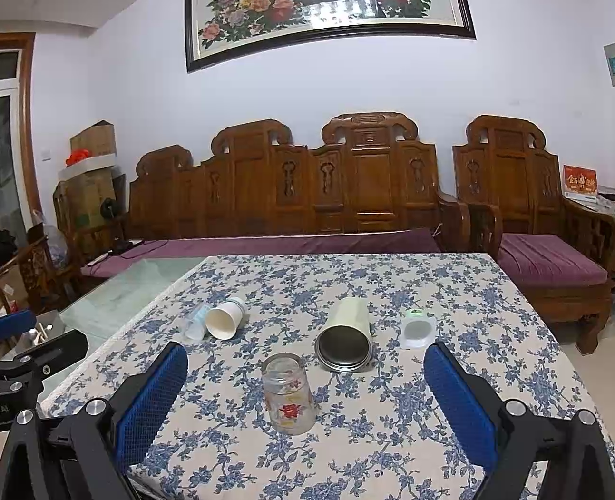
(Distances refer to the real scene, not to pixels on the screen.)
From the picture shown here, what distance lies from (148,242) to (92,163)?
763 mm

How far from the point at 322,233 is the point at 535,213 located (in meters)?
1.237

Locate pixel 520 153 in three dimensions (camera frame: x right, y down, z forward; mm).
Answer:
(1182, -552, 1255)

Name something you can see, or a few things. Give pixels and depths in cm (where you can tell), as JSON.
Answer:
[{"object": "paper cup", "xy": [226, 318], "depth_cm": 55.5}, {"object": "cream tumbler", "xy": [346, 333]}, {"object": "small white container", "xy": [417, 331], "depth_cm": 47.3}, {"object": "clear plastic cup", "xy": [195, 321]}]

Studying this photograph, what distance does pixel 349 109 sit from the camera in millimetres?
1492

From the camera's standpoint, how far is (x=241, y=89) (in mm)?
1587

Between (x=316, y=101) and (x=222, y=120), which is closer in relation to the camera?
(x=316, y=101)

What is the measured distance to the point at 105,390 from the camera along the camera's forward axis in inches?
16.01

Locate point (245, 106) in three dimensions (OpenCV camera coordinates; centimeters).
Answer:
(-37.5, -88.2, 162.1)

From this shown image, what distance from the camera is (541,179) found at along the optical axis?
4.040ft

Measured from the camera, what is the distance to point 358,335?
1.548 feet

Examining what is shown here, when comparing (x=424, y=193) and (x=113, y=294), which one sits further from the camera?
(x=424, y=193)

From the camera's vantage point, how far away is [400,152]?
145.6cm

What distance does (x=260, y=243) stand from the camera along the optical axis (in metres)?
1.522

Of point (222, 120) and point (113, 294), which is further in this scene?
point (222, 120)

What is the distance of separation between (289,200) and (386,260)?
2.939ft

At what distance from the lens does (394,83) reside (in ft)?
4.525

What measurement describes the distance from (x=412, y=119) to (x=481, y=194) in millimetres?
553
